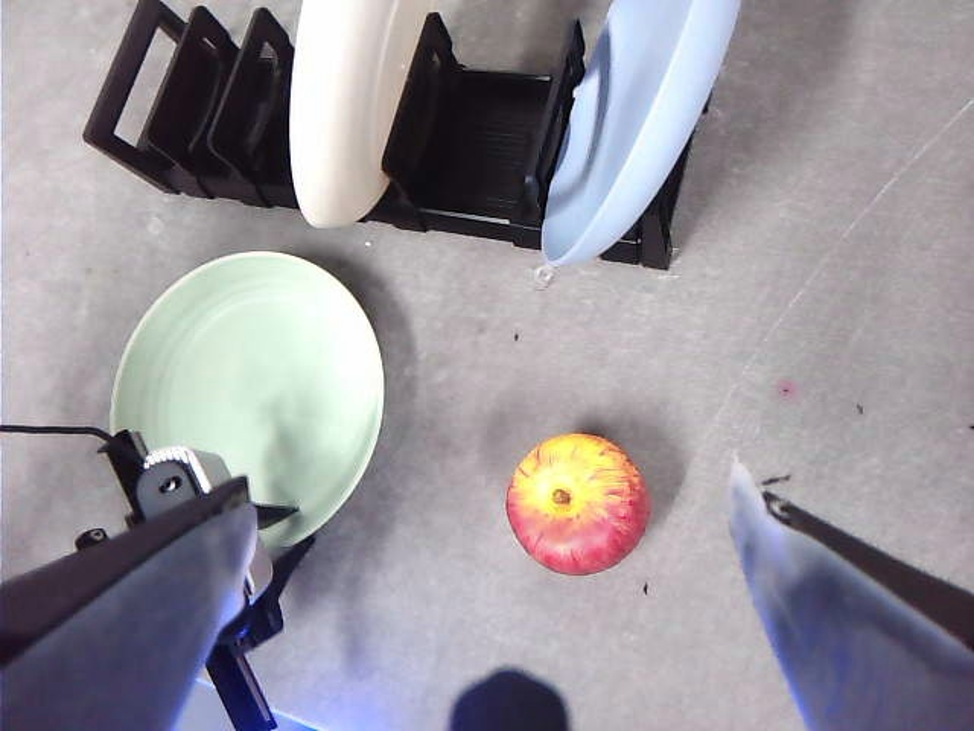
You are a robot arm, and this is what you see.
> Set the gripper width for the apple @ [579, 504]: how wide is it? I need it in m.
0.069 m
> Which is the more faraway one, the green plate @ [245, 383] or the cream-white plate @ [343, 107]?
the green plate
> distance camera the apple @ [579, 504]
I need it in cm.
33.3 cm
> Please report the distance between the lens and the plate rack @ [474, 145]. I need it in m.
0.467 m
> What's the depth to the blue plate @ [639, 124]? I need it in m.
0.275 m
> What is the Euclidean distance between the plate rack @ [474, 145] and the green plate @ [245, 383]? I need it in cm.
22.7 cm
